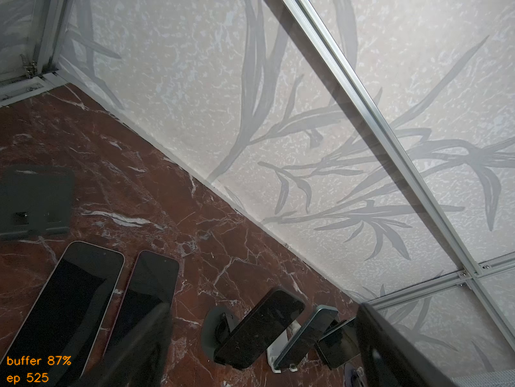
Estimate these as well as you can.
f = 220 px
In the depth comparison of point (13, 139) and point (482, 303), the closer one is point (13, 139).
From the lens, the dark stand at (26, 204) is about 25.4 cm away.
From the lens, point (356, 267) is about 77.3 cm away.
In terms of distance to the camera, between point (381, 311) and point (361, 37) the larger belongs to point (381, 311).
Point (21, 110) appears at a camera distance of 35.1 cm.
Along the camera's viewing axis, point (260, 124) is 49.7 cm out.
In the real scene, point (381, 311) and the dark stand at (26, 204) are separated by 106.8 cm, point to point.
